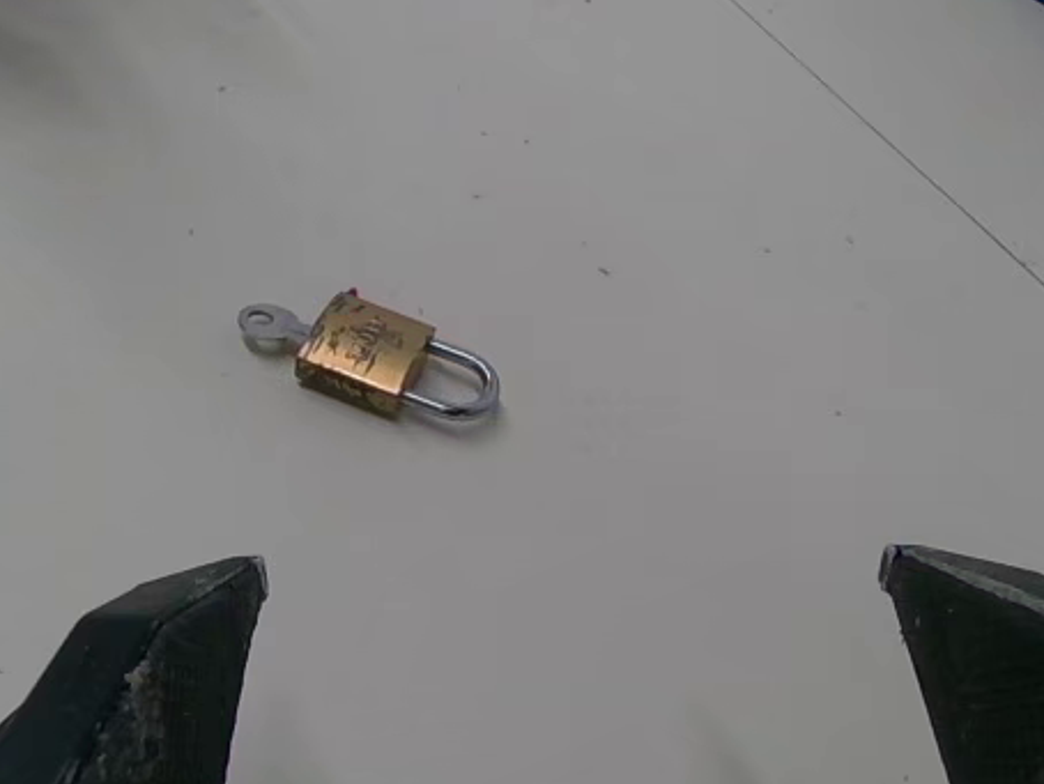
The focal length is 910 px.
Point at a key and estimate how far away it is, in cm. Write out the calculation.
Location: (270, 323)
Edge pixels: (238, 315), (300, 346)
Apparent size = sqrt((300 - 238)^2 + (346 - 315)^2) = 69 px
Actual size: about 1.5 cm
Distance = focal length * actual size / apparent size = 910 * 1.5 / 69 = 19.8 cm
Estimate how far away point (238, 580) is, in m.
0.096
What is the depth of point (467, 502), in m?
0.184
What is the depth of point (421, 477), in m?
0.185
